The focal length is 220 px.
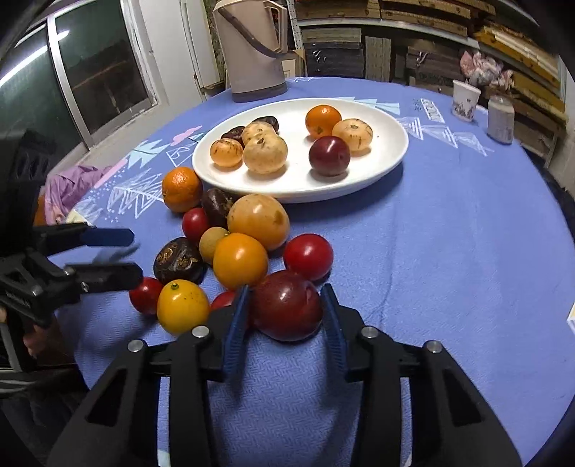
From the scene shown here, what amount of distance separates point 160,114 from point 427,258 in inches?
62.89

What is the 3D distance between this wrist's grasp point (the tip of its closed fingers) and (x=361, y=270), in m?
0.058

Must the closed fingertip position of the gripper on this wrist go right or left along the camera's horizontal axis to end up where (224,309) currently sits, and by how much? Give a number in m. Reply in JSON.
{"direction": "left", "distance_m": 0.029}

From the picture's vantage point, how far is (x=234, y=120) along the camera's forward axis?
30.4 cm

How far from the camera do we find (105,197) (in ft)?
0.980

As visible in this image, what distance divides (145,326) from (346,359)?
5.98 inches

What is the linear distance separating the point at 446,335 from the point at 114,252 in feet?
1.056

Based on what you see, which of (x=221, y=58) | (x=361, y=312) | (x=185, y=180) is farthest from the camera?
(x=221, y=58)

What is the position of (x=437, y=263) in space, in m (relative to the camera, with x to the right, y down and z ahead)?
(0.116, 0.020, 0.138)

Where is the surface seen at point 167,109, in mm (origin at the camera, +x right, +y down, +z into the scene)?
(-790, -861, 1165)

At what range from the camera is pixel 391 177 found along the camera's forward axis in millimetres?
210

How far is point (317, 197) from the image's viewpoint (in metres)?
0.170

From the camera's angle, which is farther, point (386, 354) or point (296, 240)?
point (296, 240)

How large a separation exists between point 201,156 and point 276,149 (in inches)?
4.00

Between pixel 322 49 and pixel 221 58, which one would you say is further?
pixel 221 58

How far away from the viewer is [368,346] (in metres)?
0.070

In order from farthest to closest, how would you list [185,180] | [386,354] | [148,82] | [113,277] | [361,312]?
[148,82] > [185,180] > [361,312] > [113,277] > [386,354]

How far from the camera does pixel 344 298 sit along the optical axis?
137 millimetres

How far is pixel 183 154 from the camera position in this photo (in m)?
0.334

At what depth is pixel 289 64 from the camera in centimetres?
111.8

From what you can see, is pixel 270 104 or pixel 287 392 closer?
pixel 287 392

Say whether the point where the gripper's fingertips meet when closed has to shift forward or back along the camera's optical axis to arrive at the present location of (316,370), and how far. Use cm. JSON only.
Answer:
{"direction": "back", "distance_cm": 2.1}

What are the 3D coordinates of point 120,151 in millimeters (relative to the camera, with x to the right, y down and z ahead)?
(-981, -510, 987)

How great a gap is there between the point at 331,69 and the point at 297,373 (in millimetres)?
1579

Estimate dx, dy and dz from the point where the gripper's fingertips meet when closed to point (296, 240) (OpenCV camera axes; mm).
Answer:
(7, -34, 11)

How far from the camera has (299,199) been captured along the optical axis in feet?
0.567

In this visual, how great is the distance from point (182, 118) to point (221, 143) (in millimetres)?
405
